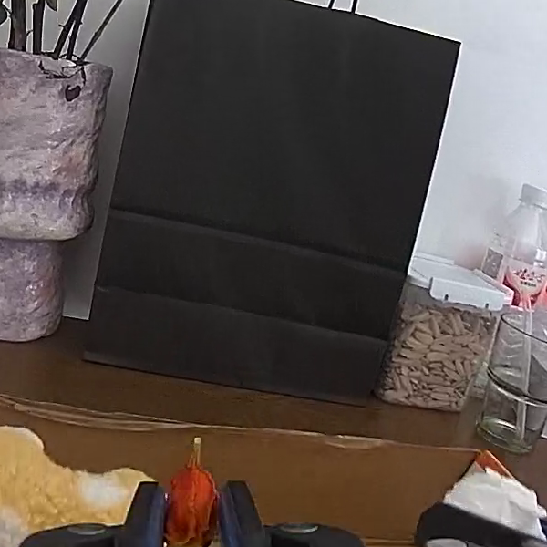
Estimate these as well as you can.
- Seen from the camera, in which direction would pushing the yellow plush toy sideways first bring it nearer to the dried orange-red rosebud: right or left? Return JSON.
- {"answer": "right"}
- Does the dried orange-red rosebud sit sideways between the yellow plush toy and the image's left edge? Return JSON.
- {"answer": "no"}
